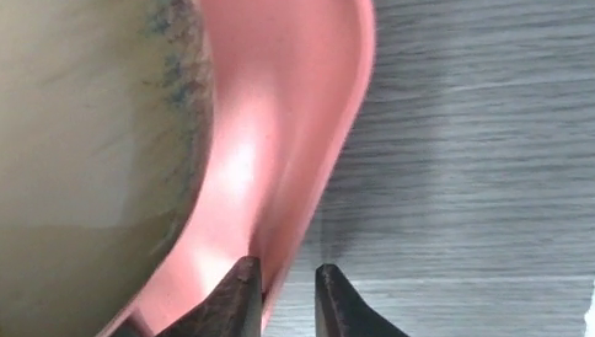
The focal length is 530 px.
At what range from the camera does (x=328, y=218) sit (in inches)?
5.65

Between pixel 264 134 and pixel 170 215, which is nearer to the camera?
pixel 170 215

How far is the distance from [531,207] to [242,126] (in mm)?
76

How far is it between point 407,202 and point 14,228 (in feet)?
0.31

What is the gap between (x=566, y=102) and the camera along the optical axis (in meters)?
0.12

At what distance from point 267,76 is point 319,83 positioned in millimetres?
12

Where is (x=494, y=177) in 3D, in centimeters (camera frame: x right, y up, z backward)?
(4.9, -0.2, -13.1)

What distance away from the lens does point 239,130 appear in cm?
13.4

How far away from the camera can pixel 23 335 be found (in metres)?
0.07

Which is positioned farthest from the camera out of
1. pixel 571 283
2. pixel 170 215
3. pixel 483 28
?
pixel 571 283

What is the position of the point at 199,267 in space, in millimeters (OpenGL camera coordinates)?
(-29, -29, -155)

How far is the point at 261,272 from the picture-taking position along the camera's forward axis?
14.7cm

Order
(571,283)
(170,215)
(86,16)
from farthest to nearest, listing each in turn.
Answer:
(571,283)
(170,215)
(86,16)

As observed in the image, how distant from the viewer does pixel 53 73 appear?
6.9cm

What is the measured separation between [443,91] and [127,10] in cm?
7.4

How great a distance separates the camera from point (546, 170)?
0.13 metres

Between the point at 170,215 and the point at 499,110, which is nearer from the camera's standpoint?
the point at 170,215

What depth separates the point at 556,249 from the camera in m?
0.14

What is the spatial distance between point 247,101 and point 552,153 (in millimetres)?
74

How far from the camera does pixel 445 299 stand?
0.497 feet

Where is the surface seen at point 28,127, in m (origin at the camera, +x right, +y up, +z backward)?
(-0.034, 0.005, -0.068)

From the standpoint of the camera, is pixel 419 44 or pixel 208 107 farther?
pixel 419 44
